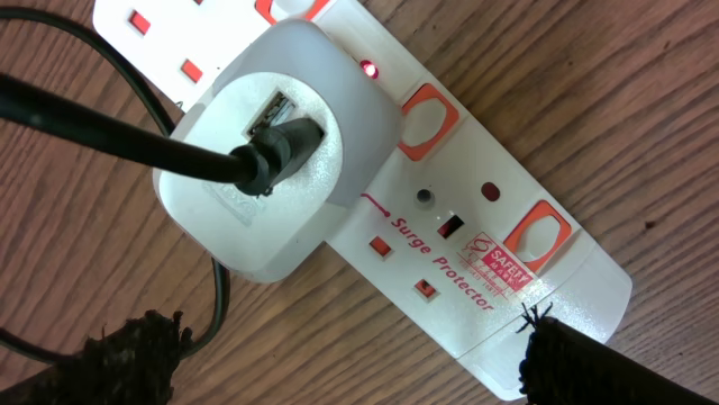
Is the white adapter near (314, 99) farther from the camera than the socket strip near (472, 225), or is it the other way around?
socket strip

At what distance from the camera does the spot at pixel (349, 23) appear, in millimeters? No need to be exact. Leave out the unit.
112

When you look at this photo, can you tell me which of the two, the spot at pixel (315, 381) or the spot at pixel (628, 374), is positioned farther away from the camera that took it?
spot at pixel (315, 381)

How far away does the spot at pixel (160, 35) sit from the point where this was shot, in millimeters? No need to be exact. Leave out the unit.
118

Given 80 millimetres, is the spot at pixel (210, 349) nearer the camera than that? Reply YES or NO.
NO

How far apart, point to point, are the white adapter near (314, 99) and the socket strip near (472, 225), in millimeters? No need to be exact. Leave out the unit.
68

